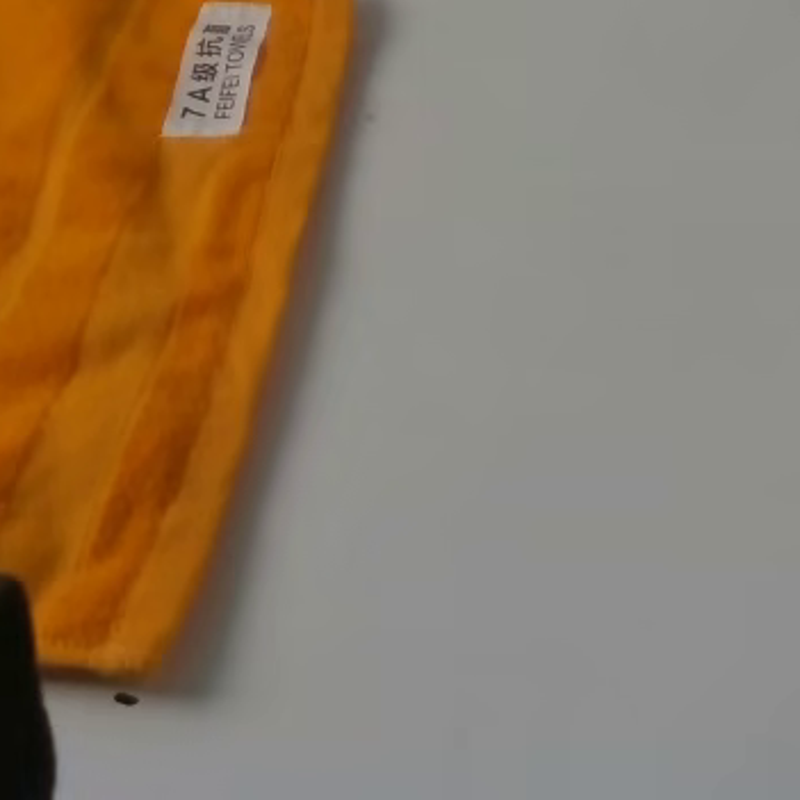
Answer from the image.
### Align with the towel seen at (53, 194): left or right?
Looks like left.

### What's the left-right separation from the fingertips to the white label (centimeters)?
Probably 11.1 cm to the left.

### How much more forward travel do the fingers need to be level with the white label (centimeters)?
Approximately 41.0 cm.

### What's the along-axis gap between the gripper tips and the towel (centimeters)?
About 36.5 cm along the axis.

